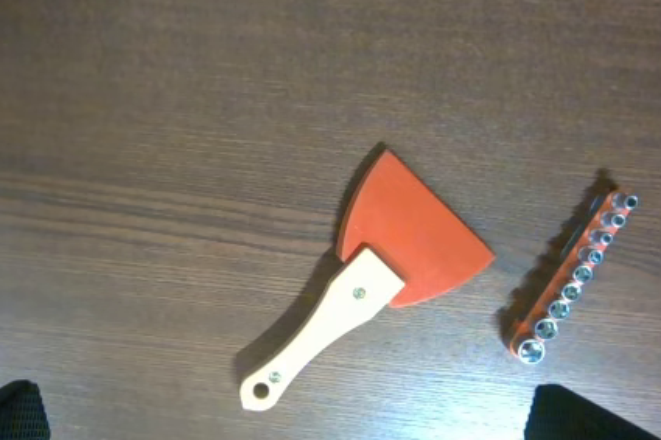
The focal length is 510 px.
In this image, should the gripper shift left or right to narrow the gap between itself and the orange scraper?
Right.
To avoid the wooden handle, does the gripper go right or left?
Left.
